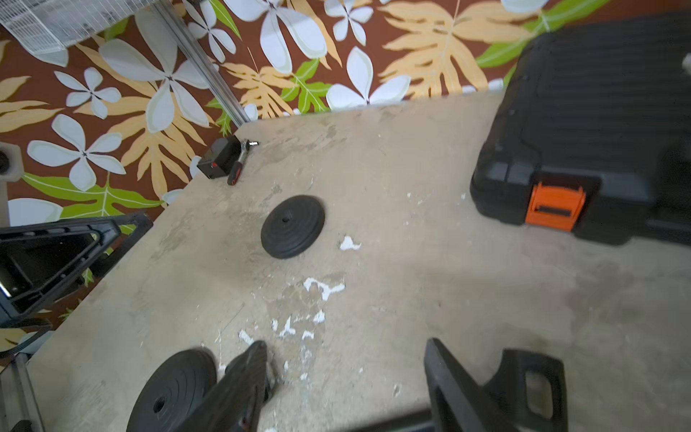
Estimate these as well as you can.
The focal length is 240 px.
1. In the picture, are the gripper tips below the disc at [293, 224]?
yep
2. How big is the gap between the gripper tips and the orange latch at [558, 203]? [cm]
23.1 centimetres
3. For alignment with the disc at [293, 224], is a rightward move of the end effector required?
nope
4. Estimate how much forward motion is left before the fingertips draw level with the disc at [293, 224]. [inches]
10.6 inches
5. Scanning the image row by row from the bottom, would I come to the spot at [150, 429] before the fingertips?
yep
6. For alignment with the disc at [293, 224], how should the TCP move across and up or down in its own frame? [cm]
left by 8.1 centimetres, down by 9.1 centimetres
